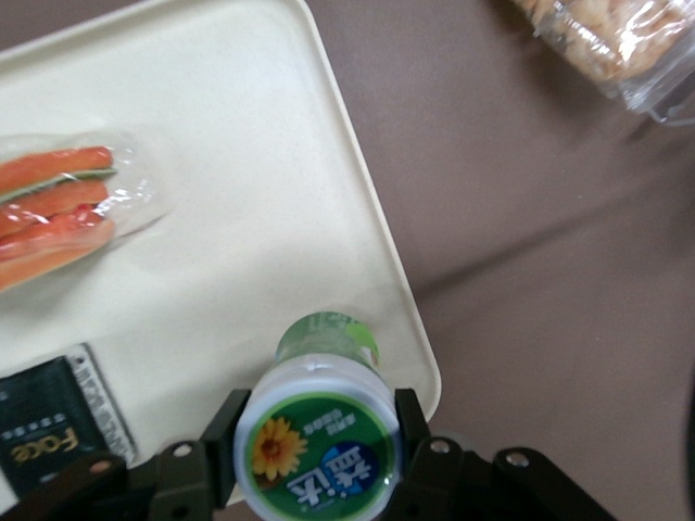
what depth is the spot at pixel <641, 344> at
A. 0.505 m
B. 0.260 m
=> B. 0.260 m
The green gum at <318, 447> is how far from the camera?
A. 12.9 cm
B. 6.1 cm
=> A. 12.9 cm
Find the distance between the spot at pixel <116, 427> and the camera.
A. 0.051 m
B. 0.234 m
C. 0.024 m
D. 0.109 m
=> B. 0.234 m
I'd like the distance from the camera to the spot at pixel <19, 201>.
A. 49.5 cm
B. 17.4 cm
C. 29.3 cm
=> B. 17.4 cm
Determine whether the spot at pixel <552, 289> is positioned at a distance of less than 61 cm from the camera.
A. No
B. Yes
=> B. Yes
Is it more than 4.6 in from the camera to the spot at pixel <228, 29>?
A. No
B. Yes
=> B. Yes
